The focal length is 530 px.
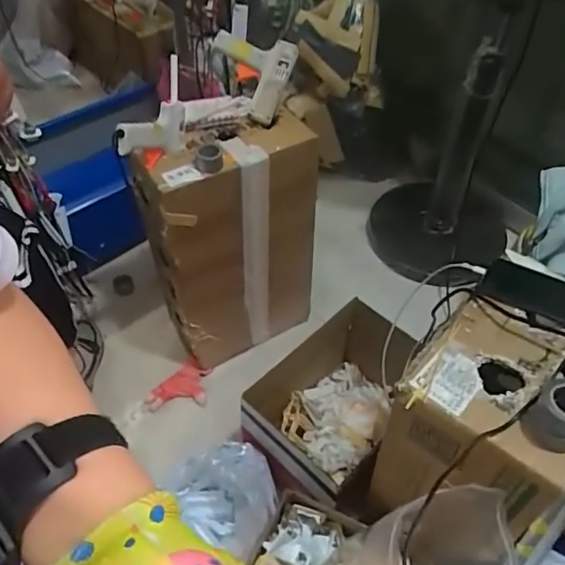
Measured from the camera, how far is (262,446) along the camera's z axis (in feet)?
3.425

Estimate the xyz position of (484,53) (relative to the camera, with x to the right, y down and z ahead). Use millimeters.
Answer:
(511, -581, 1350)

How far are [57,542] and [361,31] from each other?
6.016 ft

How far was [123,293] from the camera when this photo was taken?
1.488m

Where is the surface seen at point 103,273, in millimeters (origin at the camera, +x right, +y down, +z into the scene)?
(-504, -26, 1498)

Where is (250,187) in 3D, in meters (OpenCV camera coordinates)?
(-0.060, -0.183, 1.021)

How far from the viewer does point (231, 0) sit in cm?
142.3

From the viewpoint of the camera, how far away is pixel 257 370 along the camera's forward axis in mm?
1335

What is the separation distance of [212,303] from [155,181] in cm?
34.3

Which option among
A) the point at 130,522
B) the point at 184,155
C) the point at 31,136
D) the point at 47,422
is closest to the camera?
the point at 130,522

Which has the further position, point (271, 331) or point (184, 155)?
point (271, 331)

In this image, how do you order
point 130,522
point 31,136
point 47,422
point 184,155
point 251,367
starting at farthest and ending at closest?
1. point 251,367
2. point 31,136
3. point 184,155
4. point 47,422
5. point 130,522

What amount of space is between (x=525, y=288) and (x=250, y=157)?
531mm

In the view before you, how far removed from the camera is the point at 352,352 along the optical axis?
1.289 m

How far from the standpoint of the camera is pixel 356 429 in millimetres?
1202

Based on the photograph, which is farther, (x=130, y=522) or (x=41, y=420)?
(x=41, y=420)

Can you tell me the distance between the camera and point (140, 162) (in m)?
0.984

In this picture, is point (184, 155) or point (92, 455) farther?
point (184, 155)

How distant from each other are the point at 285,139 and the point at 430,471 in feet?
2.129

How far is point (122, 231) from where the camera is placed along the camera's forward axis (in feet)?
4.942

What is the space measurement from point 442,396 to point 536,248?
449mm

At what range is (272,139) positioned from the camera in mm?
1037

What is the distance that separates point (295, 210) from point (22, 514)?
0.928m
